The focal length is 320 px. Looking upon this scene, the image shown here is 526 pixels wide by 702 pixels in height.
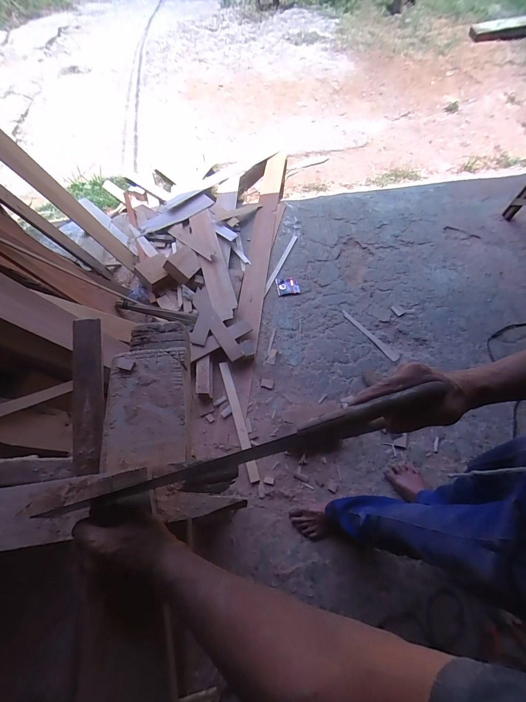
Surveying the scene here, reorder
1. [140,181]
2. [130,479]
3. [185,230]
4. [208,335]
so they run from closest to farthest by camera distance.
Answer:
[130,479] → [208,335] → [185,230] → [140,181]

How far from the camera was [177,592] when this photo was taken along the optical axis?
33.1 cm

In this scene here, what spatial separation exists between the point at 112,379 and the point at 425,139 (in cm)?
246.4

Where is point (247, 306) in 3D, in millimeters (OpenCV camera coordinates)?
(-66, -192, 1405)

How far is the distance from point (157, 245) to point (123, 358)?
3.612 ft

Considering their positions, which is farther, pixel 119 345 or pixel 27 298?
pixel 119 345

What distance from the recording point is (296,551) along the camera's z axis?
1.056m

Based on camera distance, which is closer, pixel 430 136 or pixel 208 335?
pixel 208 335

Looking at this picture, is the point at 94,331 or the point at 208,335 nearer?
the point at 94,331

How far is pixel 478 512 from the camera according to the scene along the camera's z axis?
0.581m

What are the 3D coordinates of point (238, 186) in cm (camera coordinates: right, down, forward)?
(-13.9, -91.8, 179.3)

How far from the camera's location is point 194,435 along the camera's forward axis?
120.1 centimetres

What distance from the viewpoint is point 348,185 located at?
6.202 ft

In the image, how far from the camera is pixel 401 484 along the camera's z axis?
1.131 meters

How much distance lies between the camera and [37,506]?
459 millimetres

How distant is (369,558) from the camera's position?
106.1 centimetres

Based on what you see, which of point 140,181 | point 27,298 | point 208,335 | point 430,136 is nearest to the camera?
point 27,298

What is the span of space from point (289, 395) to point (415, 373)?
924 millimetres

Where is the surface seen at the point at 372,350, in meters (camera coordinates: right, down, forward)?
(0.465, -0.003, 1.367)

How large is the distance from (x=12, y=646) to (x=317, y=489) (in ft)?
3.242

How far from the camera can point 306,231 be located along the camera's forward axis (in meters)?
1.620

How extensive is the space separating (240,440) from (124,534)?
2.730ft

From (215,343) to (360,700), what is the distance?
1149mm
